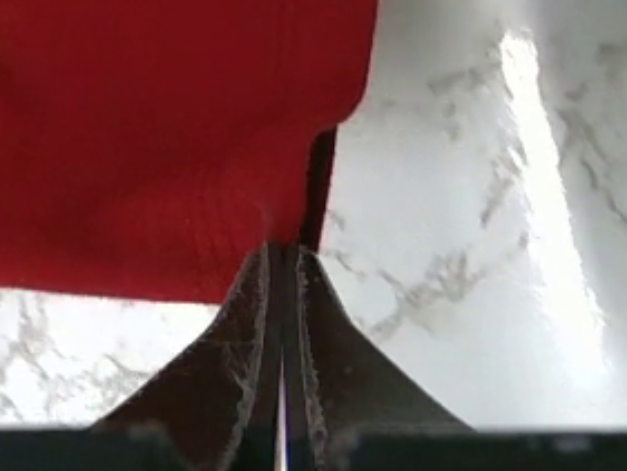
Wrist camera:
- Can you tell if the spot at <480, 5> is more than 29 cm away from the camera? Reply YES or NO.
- NO
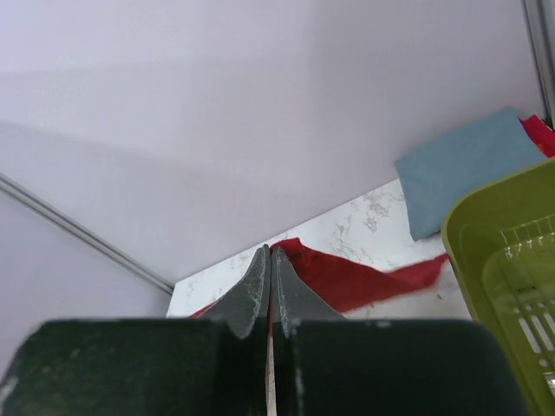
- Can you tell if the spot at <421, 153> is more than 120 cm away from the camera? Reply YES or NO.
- NO
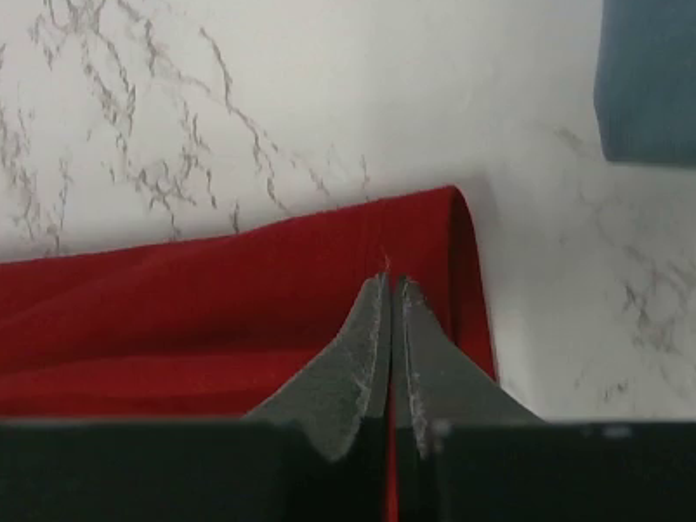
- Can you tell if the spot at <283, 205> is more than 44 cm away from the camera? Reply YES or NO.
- NO
